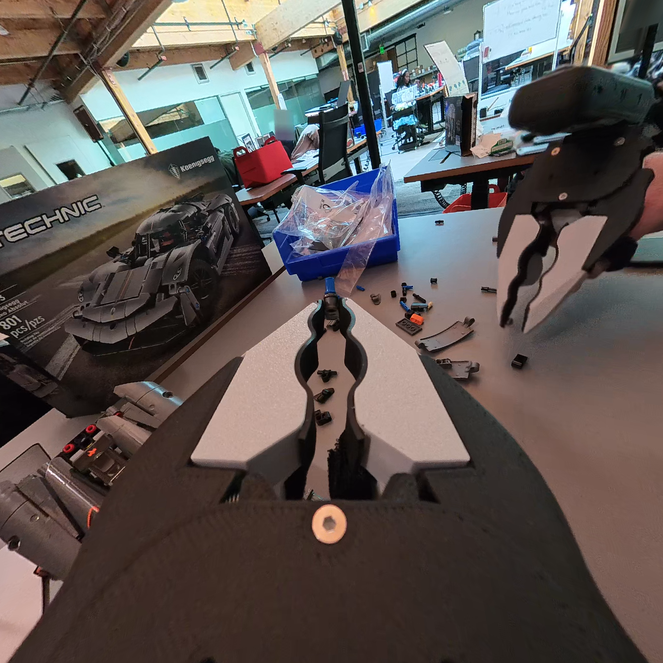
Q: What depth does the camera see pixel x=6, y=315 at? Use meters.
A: Estimated at 0.312 meters.
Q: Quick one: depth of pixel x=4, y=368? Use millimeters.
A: Pixel x=4, y=368 sits about 346 millimeters away.
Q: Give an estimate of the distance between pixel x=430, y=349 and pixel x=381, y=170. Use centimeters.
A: They're about 40.5 centimeters apart.
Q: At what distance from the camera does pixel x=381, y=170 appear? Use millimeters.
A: 536 millimeters from the camera.
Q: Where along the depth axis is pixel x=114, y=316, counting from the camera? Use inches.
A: Somewhere near 15.4 inches.
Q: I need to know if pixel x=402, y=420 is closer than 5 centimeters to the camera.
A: No.
